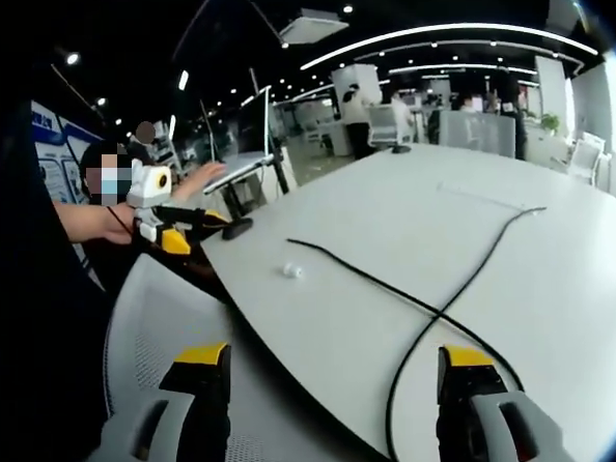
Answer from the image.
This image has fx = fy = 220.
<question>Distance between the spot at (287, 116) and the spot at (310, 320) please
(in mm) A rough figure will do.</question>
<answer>5477 millimeters.</answer>
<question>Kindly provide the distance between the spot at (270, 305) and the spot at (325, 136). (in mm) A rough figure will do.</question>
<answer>4552 millimeters.</answer>
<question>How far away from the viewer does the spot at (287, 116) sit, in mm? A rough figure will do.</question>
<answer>4878 millimeters.</answer>
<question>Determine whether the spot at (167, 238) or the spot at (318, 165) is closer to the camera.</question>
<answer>The spot at (167, 238).</answer>
